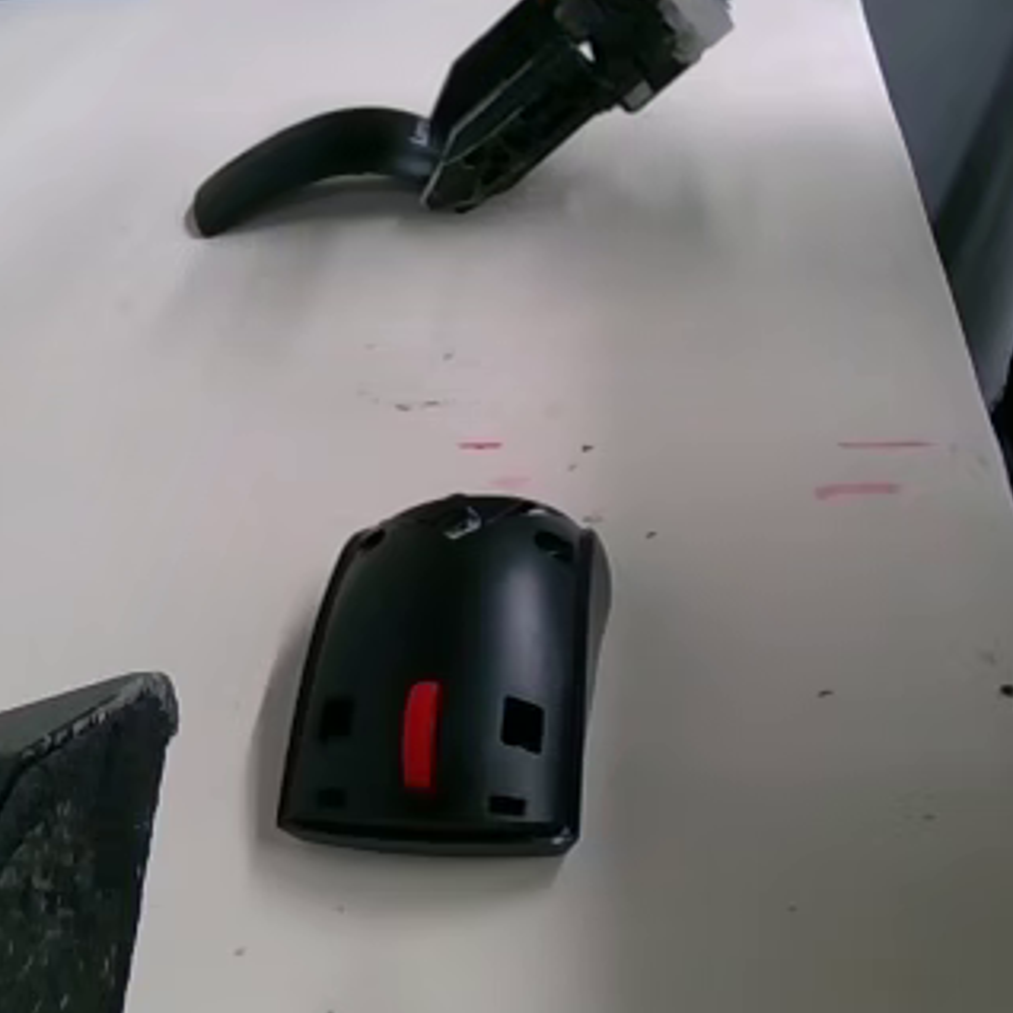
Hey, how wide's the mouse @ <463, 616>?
~56 millimetres.
